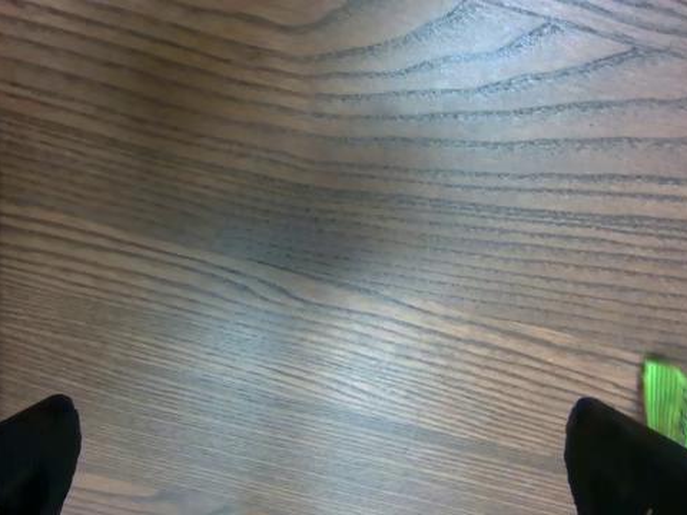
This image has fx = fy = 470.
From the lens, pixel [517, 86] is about 18.2 centimeters away.
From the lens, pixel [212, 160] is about 19.5 centimeters away.
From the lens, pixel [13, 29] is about 17.5 centimeters away.
